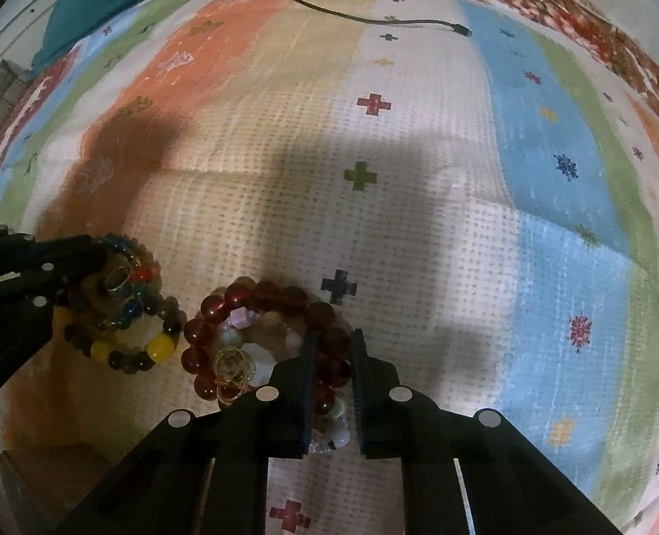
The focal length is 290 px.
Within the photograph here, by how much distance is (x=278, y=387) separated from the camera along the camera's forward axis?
83mm

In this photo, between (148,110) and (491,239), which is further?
(148,110)

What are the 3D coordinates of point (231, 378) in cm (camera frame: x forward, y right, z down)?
(11.0, -4.2, 4.6)

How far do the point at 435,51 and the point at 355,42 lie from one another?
0.07 m

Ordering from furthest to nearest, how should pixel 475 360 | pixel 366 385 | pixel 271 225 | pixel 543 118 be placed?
pixel 543 118 > pixel 271 225 > pixel 475 360 > pixel 366 385

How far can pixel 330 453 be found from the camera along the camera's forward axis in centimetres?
10.3

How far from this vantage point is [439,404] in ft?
0.35

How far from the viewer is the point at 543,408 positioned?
4.04 inches

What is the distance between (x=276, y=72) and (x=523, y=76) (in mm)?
223

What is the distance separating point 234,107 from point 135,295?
12.9 centimetres

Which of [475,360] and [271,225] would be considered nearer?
[475,360]

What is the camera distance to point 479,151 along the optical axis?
5.68 inches

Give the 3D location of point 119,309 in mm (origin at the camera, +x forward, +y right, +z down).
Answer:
(117, -108, 21)

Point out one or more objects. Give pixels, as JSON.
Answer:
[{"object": "red bead bracelet", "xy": [256, 301]}, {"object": "mixed bracelet", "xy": [152, 347]}]

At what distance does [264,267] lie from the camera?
0.13 meters

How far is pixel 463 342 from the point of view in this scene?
114 millimetres

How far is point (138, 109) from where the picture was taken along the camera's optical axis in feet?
0.55

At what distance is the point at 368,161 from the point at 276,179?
1.90 inches
